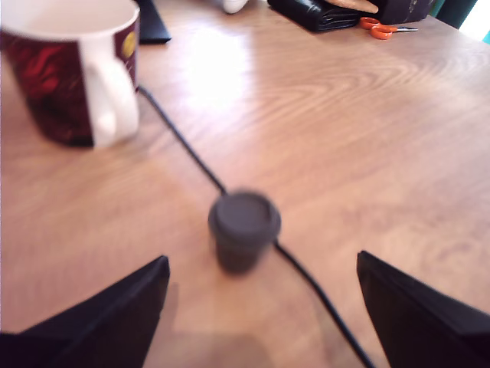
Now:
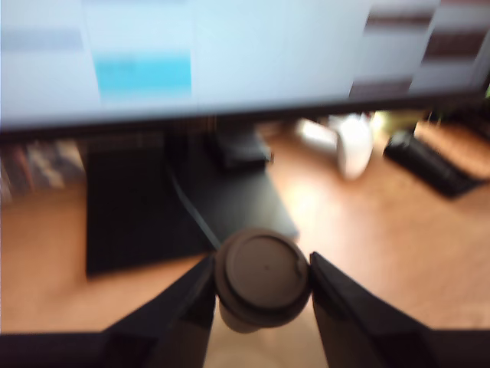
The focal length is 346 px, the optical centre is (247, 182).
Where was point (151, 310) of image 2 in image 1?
on the gripper
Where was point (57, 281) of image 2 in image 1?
out of view
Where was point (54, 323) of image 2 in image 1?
out of view
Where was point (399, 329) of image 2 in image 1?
on the gripper
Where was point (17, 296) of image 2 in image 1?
out of view
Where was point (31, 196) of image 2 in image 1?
out of view
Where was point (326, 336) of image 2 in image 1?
on the gripper
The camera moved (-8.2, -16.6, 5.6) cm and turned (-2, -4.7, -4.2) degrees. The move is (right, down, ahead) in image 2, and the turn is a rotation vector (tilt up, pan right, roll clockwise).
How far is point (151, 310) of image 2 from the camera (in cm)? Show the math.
Same point in image 1: it moves with the camera, so can't triangulate
Depth ≈ 9.0 cm
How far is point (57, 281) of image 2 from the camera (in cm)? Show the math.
Same point in image 1: out of view, so can't triangulate
Depth ≈ 24.1 cm
